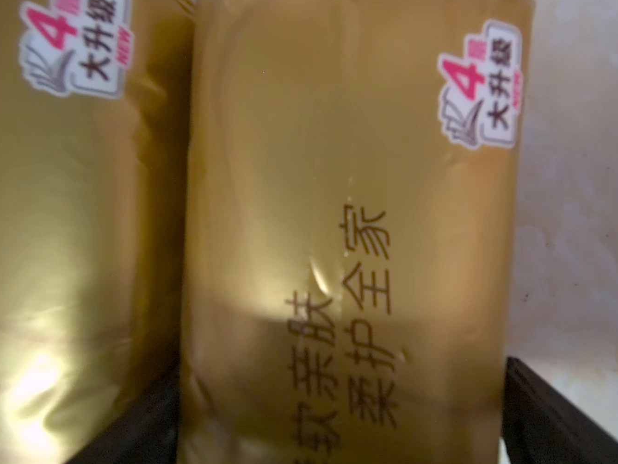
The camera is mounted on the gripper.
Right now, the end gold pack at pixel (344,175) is 6.4 centimeters from the gripper tips.
